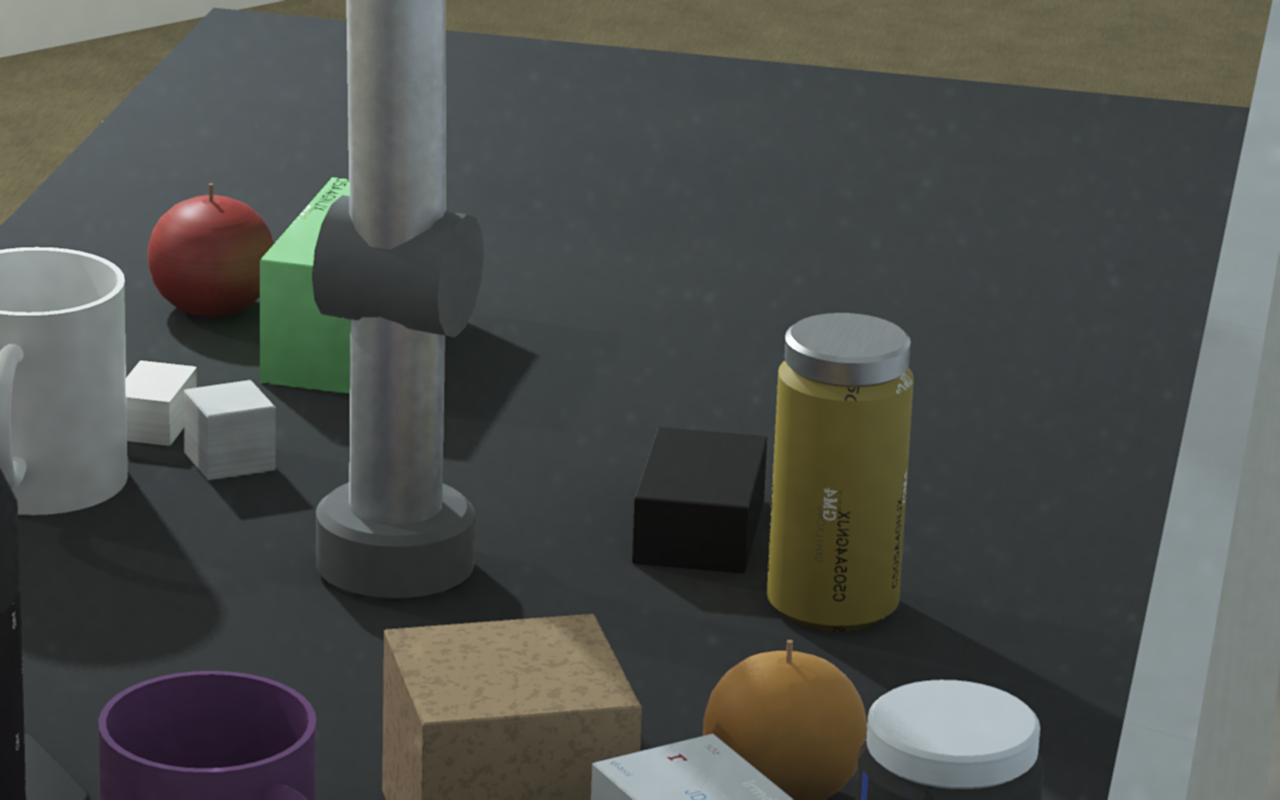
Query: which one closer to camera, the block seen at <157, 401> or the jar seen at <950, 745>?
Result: jar
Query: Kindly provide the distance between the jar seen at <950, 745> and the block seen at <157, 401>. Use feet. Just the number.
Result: 2.1
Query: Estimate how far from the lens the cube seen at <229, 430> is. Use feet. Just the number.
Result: 6.9
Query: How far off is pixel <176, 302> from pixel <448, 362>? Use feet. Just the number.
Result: 0.5
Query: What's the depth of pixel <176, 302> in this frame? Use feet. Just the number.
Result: 7.5
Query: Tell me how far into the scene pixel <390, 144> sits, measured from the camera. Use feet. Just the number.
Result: 6.3
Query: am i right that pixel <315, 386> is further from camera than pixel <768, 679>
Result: Yes
